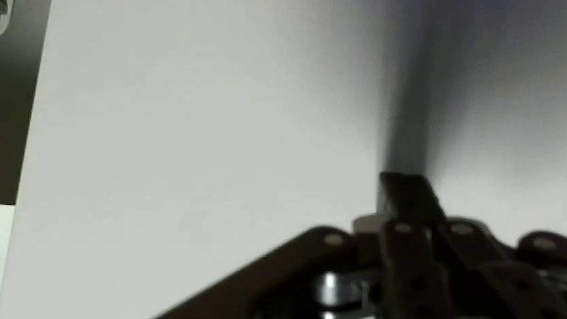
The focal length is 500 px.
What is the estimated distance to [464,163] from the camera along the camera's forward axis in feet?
0.641

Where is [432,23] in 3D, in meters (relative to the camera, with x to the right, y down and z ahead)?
(0.062, -0.057, 0.207)

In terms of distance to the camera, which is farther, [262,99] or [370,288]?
[262,99]

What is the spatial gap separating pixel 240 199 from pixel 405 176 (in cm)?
7.9

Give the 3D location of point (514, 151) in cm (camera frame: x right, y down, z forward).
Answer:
(9.0, -0.3, 19.2)

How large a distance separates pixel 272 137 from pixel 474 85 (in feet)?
0.281

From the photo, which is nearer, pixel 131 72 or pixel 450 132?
pixel 450 132

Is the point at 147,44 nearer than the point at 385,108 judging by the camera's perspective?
No

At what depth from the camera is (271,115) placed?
0.716 ft

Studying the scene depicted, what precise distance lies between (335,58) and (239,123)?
5.0 centimetres

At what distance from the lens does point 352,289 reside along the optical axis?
12.1 centimetres

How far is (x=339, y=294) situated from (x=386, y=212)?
0.035m

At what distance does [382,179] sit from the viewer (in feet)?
0.536

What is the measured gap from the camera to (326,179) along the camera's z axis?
0.208 m

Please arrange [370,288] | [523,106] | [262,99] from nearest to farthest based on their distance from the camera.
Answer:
[370,288]
[523,106]
[262,99]

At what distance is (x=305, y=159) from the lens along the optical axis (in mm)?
211

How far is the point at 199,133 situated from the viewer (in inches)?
8.86

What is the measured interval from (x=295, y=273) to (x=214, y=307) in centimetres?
1.9

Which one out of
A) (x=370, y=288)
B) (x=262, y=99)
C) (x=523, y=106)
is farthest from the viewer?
(x=262, y=99)

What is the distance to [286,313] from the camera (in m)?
0.105

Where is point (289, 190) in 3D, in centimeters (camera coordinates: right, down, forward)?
(0.3, 1.3, 21.1)

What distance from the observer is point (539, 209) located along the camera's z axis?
0.186 m
